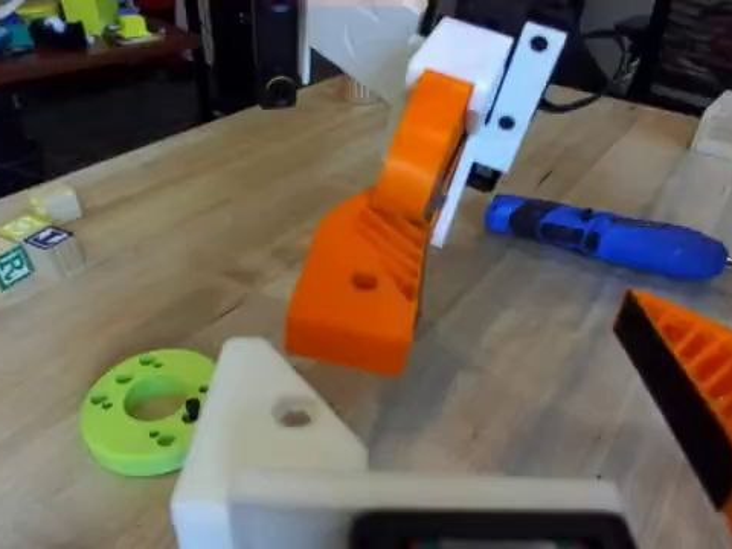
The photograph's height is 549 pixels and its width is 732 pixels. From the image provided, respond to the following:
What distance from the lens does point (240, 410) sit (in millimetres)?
103

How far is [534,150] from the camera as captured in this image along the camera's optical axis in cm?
72.5

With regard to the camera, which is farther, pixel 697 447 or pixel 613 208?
pixel 613 208

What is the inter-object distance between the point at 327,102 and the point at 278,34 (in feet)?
1.641

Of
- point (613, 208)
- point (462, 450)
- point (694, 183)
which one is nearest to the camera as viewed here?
point (462, 450)

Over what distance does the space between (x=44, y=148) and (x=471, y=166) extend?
294.8 cm

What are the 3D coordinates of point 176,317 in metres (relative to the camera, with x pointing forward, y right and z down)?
(0.443, -0.152, 0.035)

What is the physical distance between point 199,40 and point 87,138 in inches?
61.24

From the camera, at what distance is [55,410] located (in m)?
0.366

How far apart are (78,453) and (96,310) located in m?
0.141

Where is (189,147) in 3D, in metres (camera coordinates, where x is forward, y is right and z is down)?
(0.707, -0.224, -0.162)

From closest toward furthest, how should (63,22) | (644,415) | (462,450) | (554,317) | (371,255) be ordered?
(371,255) → (462,450) → (644,415) → (554,317) → (63,22)

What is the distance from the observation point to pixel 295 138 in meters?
0.734

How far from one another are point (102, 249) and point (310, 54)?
28.5 cm

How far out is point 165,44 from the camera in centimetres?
150.9

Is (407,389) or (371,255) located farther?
(407,389)

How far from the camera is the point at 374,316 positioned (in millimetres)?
187

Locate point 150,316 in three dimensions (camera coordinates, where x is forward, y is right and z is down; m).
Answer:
(0.444, -0.173, 0.034)

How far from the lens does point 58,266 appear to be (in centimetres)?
47.7

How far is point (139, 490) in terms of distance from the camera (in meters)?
0.322

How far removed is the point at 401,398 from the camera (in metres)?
0.383

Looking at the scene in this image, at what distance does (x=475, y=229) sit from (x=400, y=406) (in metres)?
0.246
